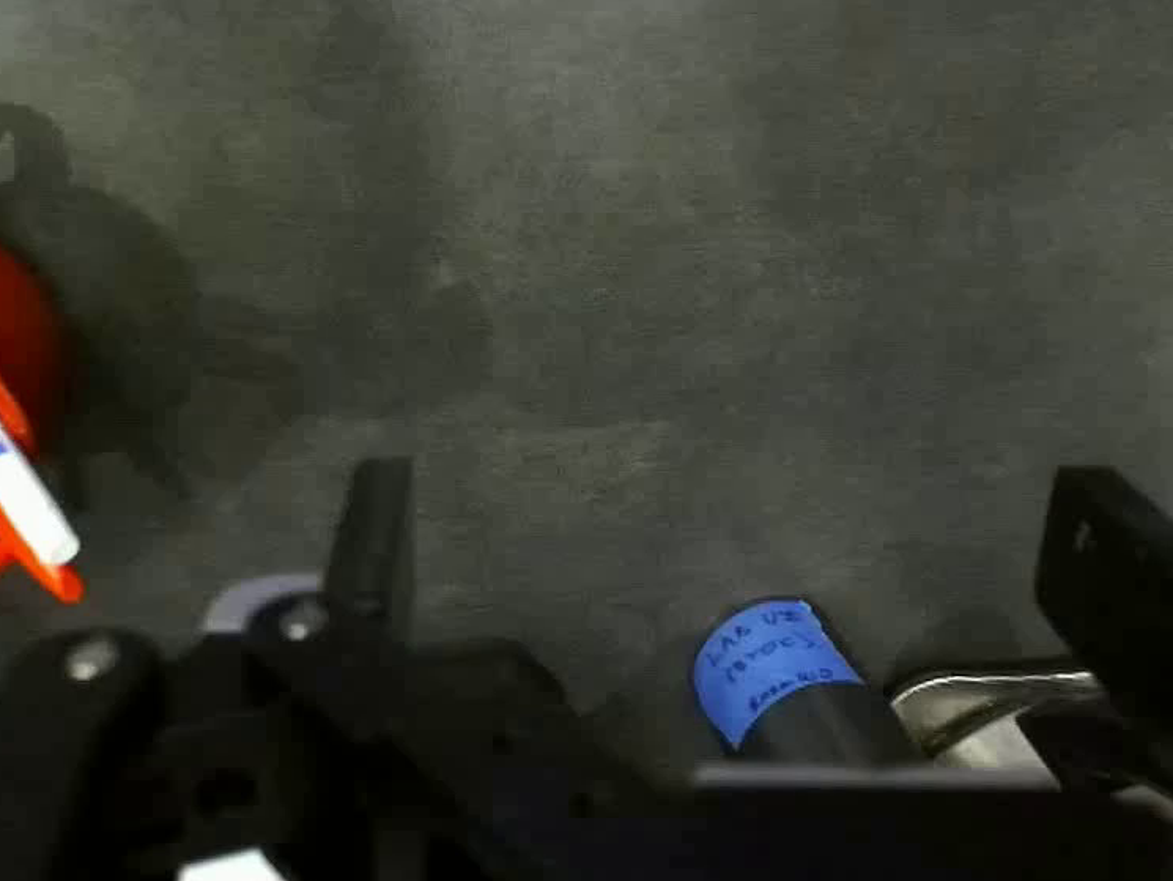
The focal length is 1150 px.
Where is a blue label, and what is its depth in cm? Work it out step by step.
Location: (765, 654)
Opposite edges: (699, 700), (825, 633)
Size in pixels = sqrt((825 - 699)^2 + (700 - 633)^2) = 143 px
Real size: about 5.4 cm
Depth = focal length * real size / size in pixels = 1150 * 5.4 / 143 = 43.4 cm
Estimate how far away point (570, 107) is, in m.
0.355
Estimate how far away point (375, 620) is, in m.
0.116
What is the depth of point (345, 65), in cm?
33.8
